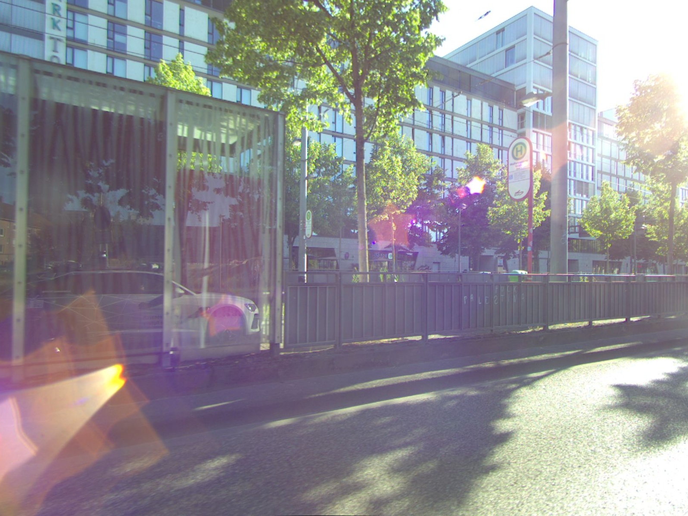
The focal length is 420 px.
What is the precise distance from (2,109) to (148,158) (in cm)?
120

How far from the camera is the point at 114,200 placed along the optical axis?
13.2ft

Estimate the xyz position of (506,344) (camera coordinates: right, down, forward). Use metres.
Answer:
(2.56, 1.31, 6.77)

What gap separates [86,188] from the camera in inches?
154

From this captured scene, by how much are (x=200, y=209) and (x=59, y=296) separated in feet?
5.08

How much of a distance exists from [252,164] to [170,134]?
0.97m

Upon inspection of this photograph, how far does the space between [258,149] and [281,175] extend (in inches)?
18.3

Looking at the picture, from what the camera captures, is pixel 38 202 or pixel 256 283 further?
pixel 256 283

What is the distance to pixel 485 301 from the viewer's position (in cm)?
682

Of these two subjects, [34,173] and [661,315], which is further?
[661,315]

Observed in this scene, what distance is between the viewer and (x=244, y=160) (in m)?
5.43

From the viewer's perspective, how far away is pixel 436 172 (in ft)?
118

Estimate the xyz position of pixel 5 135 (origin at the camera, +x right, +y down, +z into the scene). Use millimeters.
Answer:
(-2959, -1026, 3607)

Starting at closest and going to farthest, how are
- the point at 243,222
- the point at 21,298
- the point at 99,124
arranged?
the point at 21,298
the point at 99,124
the point at 243,222

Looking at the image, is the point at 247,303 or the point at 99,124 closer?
the point at 99,124

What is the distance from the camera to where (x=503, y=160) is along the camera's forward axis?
28.0ft

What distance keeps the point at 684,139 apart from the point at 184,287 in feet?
39.0

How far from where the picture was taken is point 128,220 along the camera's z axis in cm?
409

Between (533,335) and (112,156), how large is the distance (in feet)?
21.7

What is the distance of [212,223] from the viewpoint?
459 cm

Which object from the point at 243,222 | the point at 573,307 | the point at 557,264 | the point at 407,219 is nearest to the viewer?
the point at 243,222

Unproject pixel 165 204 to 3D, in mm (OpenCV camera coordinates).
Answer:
(-1779, -515, 4149)

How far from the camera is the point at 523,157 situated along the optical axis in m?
8.22
